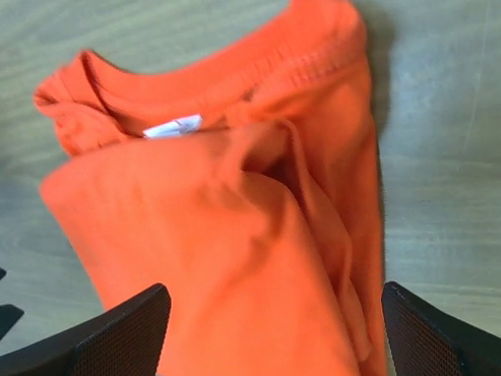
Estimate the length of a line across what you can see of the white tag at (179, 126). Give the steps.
Actual size ≈ 3.7 cm
Opposite edges: (144, 136), (201, 121)
Apparent size = √((201 - 144)² + (136 - 121)²) = 59 px
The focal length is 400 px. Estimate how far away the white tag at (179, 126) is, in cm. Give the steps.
Distance from the camera = focal length × actual size / apparent size = 400 × 3.7 / 59 = 25.1 cm
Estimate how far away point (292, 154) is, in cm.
17.4
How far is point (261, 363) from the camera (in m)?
0.253
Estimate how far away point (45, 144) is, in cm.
33.7
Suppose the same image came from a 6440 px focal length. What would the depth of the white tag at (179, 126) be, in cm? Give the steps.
Distance from the camera = focal length × actual size / apparent size = 6440 × 3.7 / 59 = 403.9 cm
